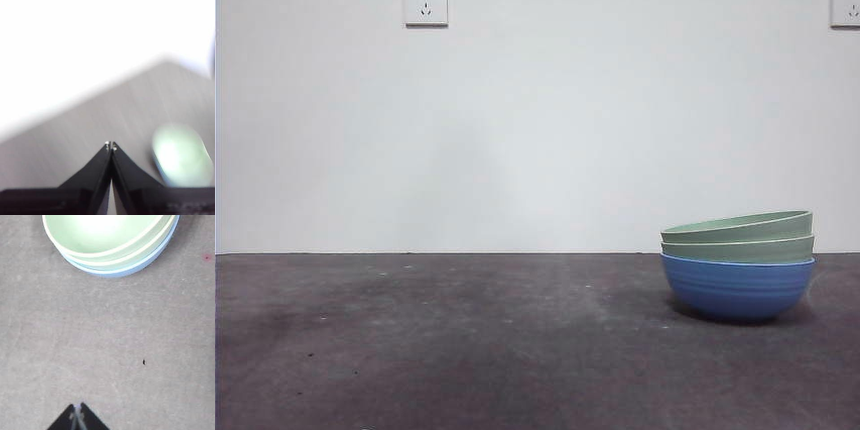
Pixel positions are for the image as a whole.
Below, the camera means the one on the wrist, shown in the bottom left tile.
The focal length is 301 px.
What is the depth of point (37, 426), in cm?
36.1
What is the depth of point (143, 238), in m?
0.267
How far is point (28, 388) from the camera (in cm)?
37.2
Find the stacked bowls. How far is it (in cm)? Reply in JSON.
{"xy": [112, 228], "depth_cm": 36.7}
